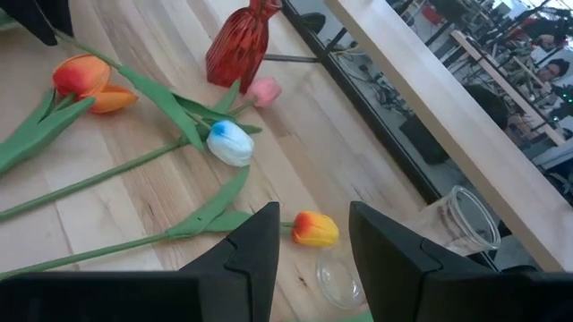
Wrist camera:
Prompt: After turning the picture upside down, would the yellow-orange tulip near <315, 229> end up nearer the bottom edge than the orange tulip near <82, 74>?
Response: no

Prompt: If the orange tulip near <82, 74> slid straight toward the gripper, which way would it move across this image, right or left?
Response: right

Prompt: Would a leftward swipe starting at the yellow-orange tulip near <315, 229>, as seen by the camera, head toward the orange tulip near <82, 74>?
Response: yes

